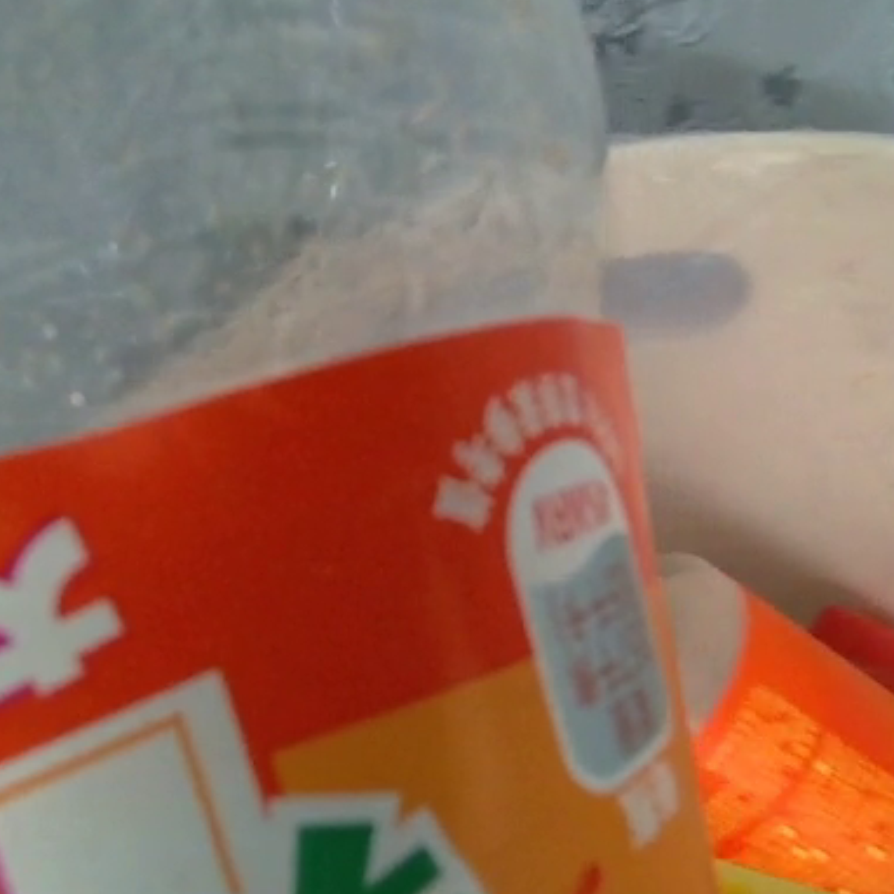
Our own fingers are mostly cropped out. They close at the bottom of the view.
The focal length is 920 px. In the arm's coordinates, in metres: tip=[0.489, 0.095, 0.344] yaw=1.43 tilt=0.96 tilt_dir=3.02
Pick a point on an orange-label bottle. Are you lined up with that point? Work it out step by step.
Orange-label bottle: at (160, 752)
Going straight down, the gripper lands at: (348, 887)
Error right in the picture ≈ -0.007 m
Error up in the picture ≈ -0.003 m
Picture right, in the arm's axes = (cos(yaw), sin(yaw)) = (cos(1.43), sin(1.43)) = (0.140, 0.990)
Picture up, in the arm's axes = (-sin(yaw), cos(yaw)) = (-0.990, 0.140)
Move = error right · picture right + error up · picture up = -0.007 · (0.140, 0.990) + (-0.003) · (-0.990, 0.140) = (0.002, -0.007) m
Target = tip + move = (0.489, 0.095) + (0.002, -0.007) = (0.491, 0.088) m
Length of the move = √(0.002² + (-0.007)²) = 0.007 m
Lined up (within 0.02 m)? 0.007 < 0.02, so yes
